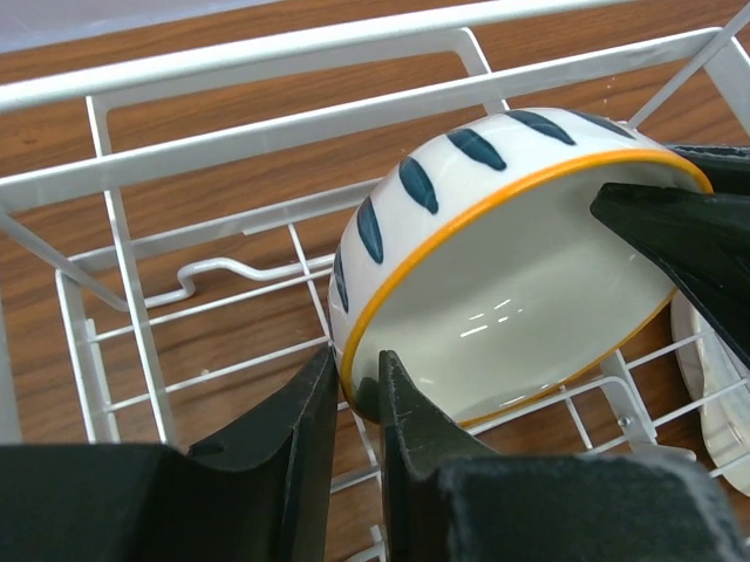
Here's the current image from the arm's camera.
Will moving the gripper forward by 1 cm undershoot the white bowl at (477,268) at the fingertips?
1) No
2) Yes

2

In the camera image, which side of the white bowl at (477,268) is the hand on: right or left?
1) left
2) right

1

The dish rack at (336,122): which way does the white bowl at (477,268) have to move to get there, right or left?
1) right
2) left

2

